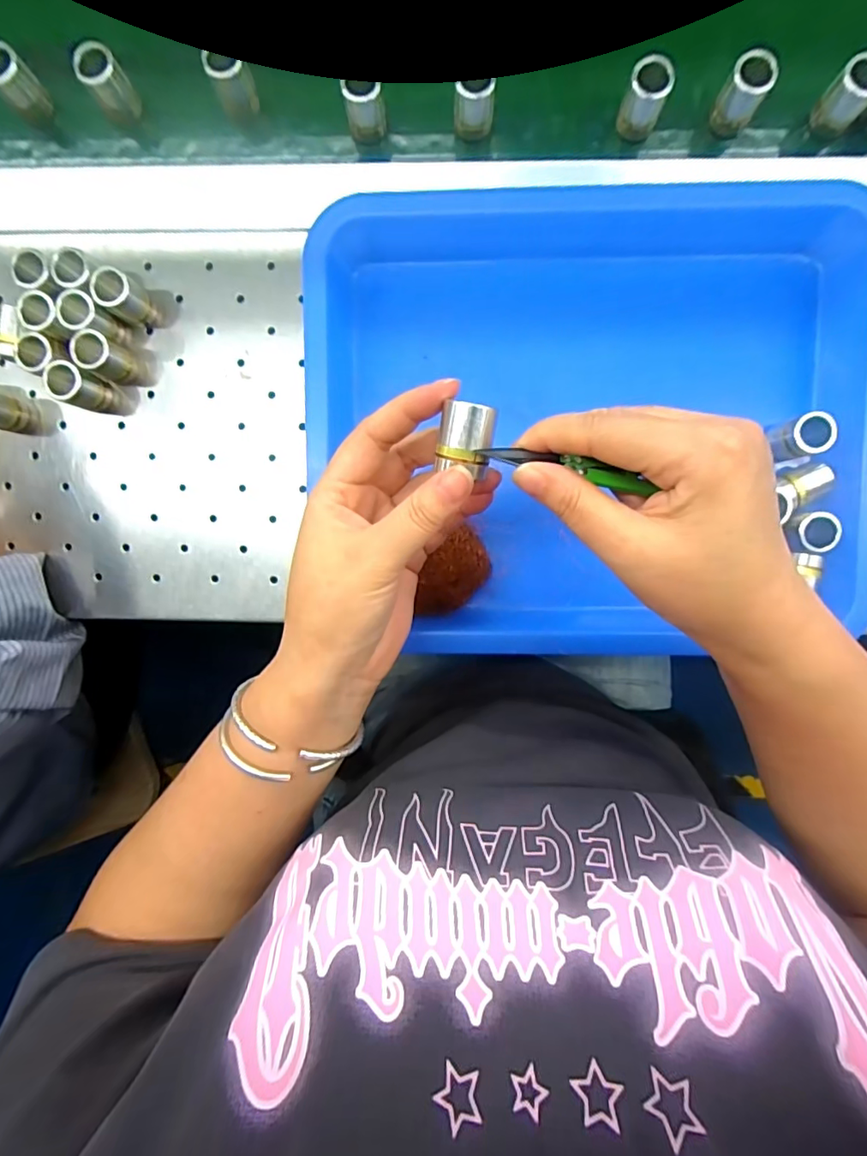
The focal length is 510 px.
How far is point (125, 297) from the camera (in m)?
0.296
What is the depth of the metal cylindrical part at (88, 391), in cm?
31.2
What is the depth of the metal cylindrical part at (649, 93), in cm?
29.5
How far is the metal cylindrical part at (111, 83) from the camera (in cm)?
30.5
